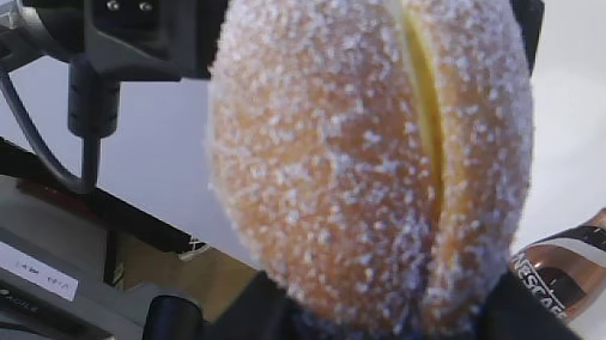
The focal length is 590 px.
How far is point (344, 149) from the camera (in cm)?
8.3
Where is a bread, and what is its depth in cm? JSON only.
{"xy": [371, 117], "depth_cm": 8.4}
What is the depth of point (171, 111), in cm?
113.4
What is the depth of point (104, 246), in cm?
317.2
